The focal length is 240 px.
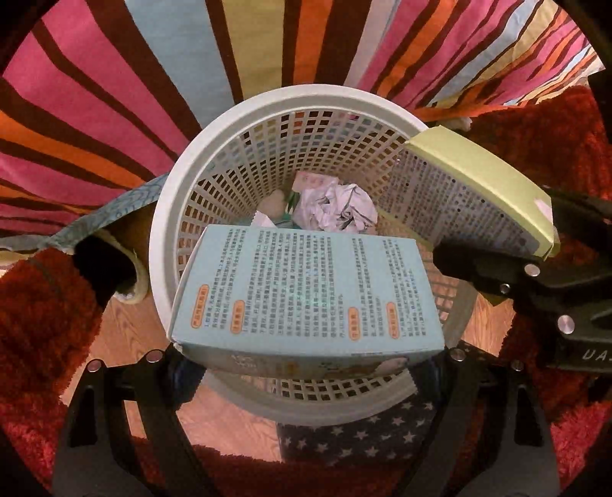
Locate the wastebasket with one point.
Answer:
(179, 215)

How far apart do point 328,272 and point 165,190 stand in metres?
0.11

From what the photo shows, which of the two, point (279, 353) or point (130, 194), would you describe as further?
point (130, 194)

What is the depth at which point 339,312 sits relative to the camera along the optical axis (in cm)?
7.2

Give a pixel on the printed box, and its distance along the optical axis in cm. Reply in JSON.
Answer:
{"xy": [306, 294], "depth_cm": 7.5}

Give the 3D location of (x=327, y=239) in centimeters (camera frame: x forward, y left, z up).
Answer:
(9.0, -0.9, 0.4)

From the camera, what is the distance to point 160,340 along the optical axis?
14.33 inches

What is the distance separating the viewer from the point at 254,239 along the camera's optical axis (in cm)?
8.8

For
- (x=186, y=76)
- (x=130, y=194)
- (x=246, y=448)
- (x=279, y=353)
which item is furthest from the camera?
(x=246, y=448)

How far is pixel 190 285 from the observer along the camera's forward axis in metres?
0.07

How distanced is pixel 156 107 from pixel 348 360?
18.5cm

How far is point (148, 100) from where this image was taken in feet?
0.35

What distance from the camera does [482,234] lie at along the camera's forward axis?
0.09 metres

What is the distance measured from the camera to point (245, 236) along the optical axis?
89 mm

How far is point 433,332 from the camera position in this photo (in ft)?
0.23

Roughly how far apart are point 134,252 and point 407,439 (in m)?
0.47

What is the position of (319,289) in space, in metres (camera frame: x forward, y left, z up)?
(0.077, -0.005, -0.013)

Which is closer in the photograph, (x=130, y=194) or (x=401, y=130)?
(x=401, y=130)
